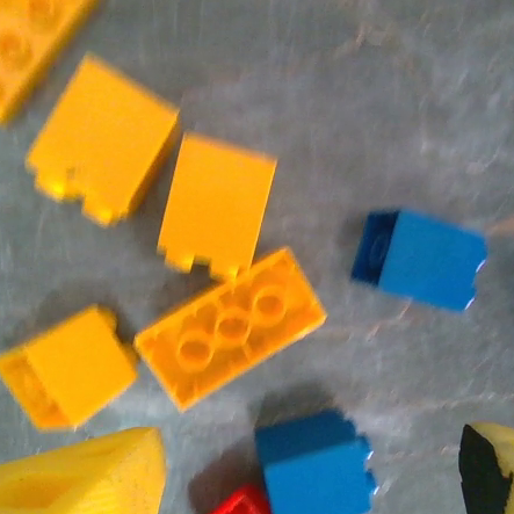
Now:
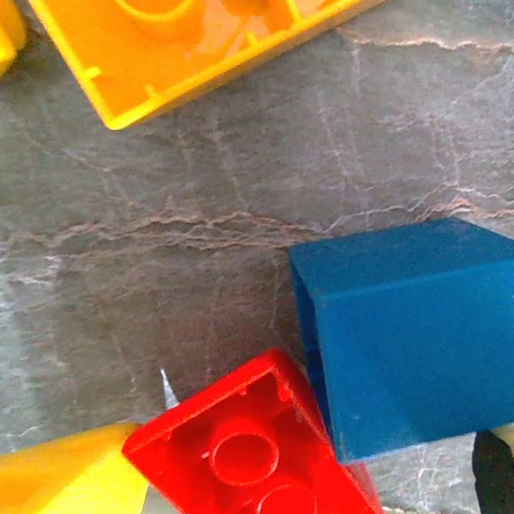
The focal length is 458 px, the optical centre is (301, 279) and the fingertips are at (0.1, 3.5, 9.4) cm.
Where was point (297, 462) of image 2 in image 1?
out of view
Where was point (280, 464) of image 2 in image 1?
out of view
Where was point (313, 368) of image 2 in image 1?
[266, 494]
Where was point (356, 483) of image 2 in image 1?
out of view
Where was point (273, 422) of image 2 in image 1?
out of view
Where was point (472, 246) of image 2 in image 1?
[333, 434]
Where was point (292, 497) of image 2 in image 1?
out of view
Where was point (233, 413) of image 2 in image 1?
out of view
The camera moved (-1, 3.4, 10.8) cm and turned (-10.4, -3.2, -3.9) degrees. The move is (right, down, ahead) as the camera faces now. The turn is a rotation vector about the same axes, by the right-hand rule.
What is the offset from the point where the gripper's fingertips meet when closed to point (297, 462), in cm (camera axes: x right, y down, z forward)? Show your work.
In image 1: out of view, so can't triangulate
Depth: about 9.0 cm
Right of the camera = (x - centre x) * depth / focal length = (297 - 301) * 9.0 / 458 = -0.1 cm
Down from the camera = (y - centre y) * depth / focal length = (462 - 279) * 9.0 / 458 = 3.6 cm
From the fingertips = (right, down, depth) - fingertips = (-0.1, 3.6, 9.0) - (0.1, 3.5, 9.4) = (-0.2, 0.1, -0.4) cm
Would closing now pinch that exact spot? yes
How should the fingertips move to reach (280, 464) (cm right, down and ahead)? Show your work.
In image 1: out of view, so can't triangulate
Depth: about 9.0 cm
Right of the camera = (x - centre x) * depth / focal length = (280 - 301) * 9.0 / 458 = -0.4 cm
Down from the camera = (y - centre y) * depth / focal length = (464 - 279) * 9.0 / 458 = 3.6 cm
From the fingertips = (right, down, depth) - fingertips = (-0.4, 3.6, 9.0) - (0.1, 3.5, 9.4) = (-0.5, 0.1, -0.4) cm
Would closing now pinch that exact spot? yes
